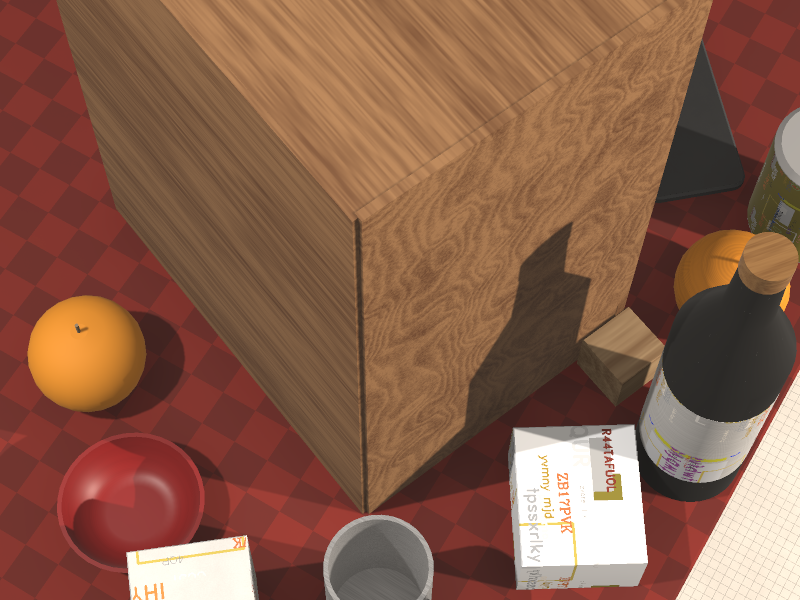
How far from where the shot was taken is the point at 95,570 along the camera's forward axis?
3.953ft

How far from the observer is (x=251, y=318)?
1151 millimetres

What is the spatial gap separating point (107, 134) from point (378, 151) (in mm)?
387

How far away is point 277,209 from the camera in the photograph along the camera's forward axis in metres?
0.936

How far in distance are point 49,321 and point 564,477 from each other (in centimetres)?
36.2

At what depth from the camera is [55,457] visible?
123.9 cm

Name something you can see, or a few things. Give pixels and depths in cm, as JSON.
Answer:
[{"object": "bottle", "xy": [719, 376], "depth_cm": 105.1}, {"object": "block", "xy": [620, 356], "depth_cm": 122.9}]

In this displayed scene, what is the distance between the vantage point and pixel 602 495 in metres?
1.173

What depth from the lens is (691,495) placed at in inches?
47.90

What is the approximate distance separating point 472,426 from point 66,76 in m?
0.426

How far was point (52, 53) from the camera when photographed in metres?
1.380

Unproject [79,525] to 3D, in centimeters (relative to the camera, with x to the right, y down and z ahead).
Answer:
(-21.6, 15.2, 120.4)

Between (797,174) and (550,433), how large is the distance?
0.244 metres

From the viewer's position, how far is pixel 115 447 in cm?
121.9

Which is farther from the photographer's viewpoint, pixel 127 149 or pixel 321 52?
pixel 127 149

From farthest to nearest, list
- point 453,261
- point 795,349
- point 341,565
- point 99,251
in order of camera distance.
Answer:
point 99,251 > point 341,565 > point 795,349 > point 453,261

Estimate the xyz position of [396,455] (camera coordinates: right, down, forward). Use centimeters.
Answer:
(-0.2, 10.1, 116.0)

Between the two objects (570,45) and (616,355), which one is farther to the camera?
(616,355)
